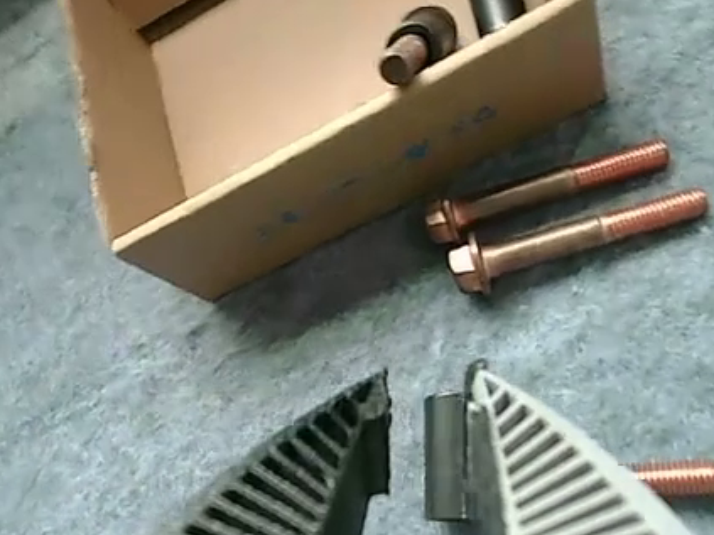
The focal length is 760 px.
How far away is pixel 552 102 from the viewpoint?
0.749ft

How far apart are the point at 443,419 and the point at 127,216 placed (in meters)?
0.117

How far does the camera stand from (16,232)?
32.5cm

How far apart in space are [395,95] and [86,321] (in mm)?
155

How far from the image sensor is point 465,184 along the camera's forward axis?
9.65 inches

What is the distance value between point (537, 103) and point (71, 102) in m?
0.210

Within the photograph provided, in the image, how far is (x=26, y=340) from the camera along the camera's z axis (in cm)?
30.2

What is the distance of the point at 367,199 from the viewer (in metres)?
0.244

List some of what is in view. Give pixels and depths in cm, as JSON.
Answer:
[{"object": "loose sleeve", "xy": [443, 458], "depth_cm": 20.3}]

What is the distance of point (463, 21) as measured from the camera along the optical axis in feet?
0.873

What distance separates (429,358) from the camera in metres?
0.230

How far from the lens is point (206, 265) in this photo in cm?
24.8

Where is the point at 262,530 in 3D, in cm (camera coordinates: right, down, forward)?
(-1.1, 3.2, 9.3)

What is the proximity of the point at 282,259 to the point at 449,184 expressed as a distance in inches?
2.41

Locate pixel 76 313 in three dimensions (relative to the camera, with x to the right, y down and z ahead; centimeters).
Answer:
(-10.4, 1.7, 29.6)

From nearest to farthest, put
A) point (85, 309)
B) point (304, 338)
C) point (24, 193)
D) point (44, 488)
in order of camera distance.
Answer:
1. point (304, 338)
2. point (44, 488)
3. point (85, 309)
4. point (24, 193)

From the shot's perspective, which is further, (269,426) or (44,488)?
(44,488)

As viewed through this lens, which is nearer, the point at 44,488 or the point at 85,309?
the point at 44,488
